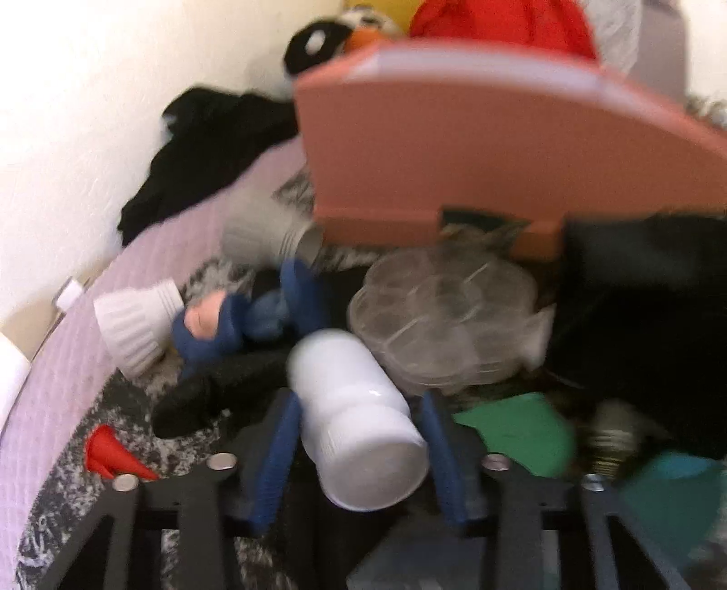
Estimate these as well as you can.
Prompt: which is deeper the spot at pixel 433,552 or the spot at pixel 550,262
Tell me briefly.
Response: I'd go with the spot at pixel 550,262.

Prompt: which is deeper the spot at pixel 480,76 or the spot at pixel 134,444
Tell me briefly.
Response: I'd go with the spot at pixel 134,444.

Prompt: which is deeper the spot at pixel 355,140 or the spot at pixel 224,82
Tell me briefly.
Response: I'd go with the spot at pixel 224,82.

